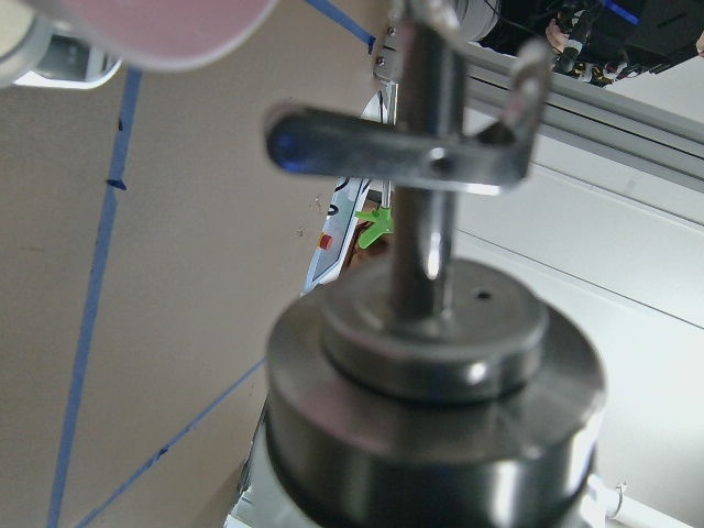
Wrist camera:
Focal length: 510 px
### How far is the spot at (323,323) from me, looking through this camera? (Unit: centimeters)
Approx. 14.0 centimeters.

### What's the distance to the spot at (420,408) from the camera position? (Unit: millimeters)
Approx. 119 millimeters.

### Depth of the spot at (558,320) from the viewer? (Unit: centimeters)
Approx. 14.6 centimeters.

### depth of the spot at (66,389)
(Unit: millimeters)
Approx. 289 millimeters.

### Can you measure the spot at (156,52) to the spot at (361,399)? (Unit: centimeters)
Approx. 8.6 centimeters.

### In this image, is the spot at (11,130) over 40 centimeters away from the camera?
No.

